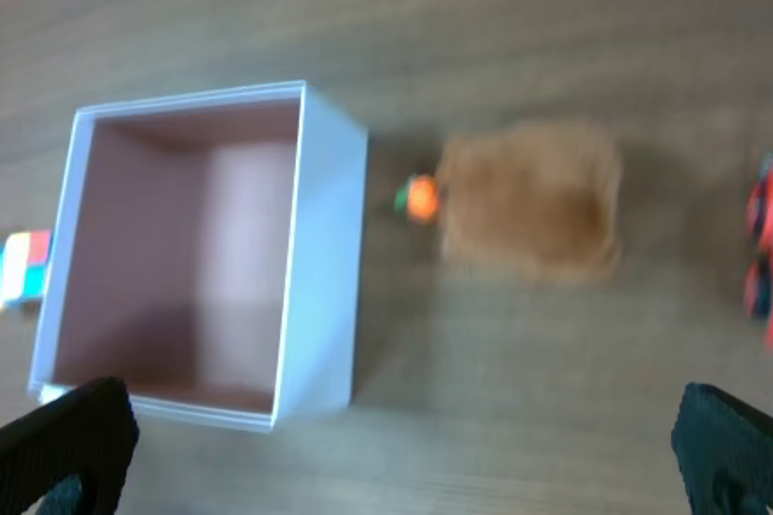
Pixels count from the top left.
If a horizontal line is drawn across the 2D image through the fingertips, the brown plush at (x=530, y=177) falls above it.
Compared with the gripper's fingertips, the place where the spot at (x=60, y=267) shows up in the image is higher.
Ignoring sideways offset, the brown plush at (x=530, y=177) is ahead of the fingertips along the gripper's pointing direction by 188 millimeters.
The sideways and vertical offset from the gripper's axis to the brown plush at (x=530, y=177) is 62 millimeters right and 33 millimeters down.
